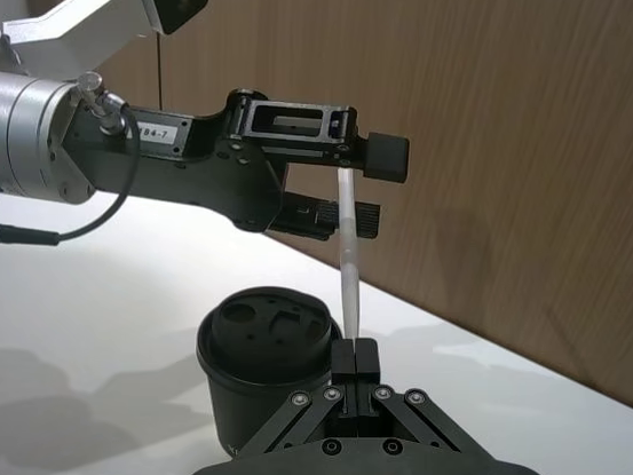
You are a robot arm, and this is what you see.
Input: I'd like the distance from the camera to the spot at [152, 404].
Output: 13.4 in
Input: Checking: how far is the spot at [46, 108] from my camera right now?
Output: 8.1 in
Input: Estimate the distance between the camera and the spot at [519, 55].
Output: 14.4 in
